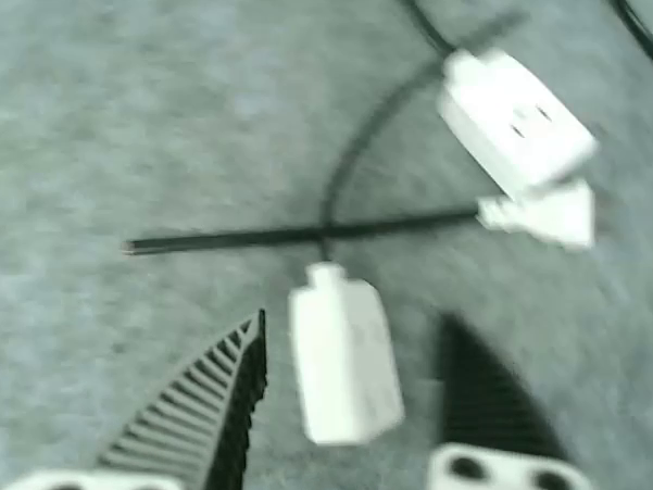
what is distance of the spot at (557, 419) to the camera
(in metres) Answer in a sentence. The spot at (557, 419) has a depth from the camera of 0.182 m.
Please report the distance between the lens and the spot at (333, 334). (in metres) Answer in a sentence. The distance between the lens and the spot at (333, 334) is 0.148 m.
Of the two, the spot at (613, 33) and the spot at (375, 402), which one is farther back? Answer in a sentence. Looking at the spot at (613, 33) and the spot at (375, 402), the one further back is the spot at (613, 33).
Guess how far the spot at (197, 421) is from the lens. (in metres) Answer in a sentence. From where the picture was taken, the spot at (197, 421) is about 0.083 m away.
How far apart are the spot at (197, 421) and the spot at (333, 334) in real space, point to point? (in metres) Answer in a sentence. Between the spot at (197, 421) and the spot at (333, 334), the distance is 0.069 m.
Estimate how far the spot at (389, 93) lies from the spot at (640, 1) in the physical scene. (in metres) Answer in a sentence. The actual distance between the spot at (640, 1) and the spot at (389, 93) is close to 0.115 m.
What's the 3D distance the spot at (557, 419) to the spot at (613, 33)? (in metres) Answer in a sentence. The real-world distance between the spot at (557, 419) and the spot at (613, 33) is approximately 0.155 m.
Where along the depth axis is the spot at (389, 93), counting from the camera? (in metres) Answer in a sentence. From the lens, the spot at (389, 93) is about 0.191 m away.
